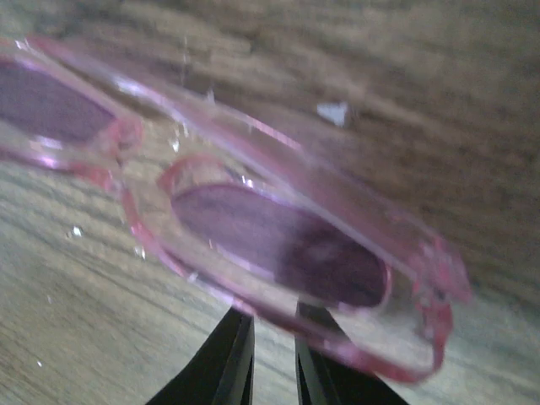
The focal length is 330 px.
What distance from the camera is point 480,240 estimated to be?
0.080 m

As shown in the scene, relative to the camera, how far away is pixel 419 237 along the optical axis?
0.279 ft

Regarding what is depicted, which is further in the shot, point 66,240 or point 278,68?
point 66,240

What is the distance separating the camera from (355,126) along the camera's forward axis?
0.083 m

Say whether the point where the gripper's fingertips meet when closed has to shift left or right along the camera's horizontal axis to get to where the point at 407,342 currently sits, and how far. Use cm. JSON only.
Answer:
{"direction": "right", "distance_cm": 3.9}

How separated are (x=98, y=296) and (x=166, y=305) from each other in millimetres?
39

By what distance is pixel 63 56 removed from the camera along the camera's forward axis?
111 mm

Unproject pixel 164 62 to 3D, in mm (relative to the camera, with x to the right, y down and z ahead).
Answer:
(-31, -42, 98)

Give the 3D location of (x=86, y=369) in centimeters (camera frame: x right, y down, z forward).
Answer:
(-9.6, 8.8, 17.1)

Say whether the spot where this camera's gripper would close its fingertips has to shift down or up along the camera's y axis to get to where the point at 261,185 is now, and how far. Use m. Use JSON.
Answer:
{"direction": "up", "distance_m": 0.040}

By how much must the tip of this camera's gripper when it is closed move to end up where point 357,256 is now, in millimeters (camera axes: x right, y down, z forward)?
(23, -19, -3)

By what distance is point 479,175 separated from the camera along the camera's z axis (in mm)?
76

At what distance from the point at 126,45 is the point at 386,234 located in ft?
0.312

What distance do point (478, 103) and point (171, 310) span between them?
0.122 metres

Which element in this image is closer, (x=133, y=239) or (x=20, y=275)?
(x=133, y=239)

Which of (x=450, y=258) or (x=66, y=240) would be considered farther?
(x=66, y=240)

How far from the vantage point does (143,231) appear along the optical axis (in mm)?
123

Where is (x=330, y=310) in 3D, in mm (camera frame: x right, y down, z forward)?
(19, 33, 102)

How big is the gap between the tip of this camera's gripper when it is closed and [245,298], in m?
0.019

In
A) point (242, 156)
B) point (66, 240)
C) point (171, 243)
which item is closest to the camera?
point (242, 156)

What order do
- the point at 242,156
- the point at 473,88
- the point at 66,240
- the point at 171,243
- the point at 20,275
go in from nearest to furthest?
the point at 473,88 → the point at 242,156 → the point at 171,243 → the point at 66,240 → the point at 20,275

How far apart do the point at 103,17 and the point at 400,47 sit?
88 mm

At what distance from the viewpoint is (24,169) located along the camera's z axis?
0.139m

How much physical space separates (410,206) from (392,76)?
1.27 inches

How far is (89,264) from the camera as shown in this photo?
14.2 cm

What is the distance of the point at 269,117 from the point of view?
0.091 m

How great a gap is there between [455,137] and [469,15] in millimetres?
25
